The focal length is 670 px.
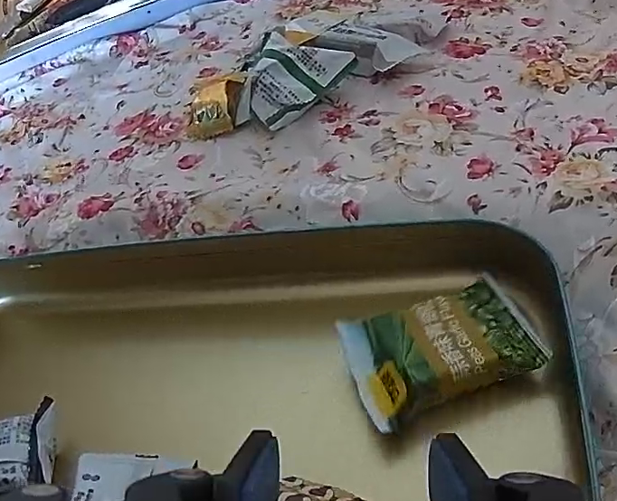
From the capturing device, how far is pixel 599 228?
26.3 cm

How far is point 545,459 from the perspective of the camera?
0.713 feet

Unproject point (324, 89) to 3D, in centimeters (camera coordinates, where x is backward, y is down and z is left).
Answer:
(-37.6, -9.1, -0.8)

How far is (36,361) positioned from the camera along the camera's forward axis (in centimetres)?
30.9

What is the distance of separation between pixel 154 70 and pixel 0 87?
7.09 inches

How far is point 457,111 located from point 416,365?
15.9cm

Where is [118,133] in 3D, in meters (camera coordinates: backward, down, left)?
(-0.427, -0.077, 0.124)

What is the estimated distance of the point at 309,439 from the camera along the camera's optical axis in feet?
0.817

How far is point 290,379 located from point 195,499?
0.594ft

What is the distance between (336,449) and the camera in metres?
0.244

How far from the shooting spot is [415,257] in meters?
0.288

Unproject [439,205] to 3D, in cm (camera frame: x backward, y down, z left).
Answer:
(-30.0, -2.0, -5.9)

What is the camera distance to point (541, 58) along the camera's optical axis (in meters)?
0.361

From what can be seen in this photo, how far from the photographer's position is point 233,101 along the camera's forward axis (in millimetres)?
400

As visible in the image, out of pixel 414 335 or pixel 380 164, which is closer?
pixel 414 335

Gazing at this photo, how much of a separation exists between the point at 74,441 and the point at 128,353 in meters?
0.049

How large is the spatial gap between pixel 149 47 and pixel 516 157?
336 millimetres

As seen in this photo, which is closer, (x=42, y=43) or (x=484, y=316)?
(x=484, y=316)

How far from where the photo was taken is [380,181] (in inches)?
12.48

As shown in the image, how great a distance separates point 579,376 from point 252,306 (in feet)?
0.496

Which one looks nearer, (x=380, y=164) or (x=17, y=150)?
(x=380, y=164)

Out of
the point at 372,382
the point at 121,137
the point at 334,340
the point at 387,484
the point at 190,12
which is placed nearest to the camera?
the point at 387,484

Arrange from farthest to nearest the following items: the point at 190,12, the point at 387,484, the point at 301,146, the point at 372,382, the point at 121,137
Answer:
1. the point at 190,12
2. the point at 121,137
3. the point at 301,146
4. the point at 372,382
5. the point at 387,484
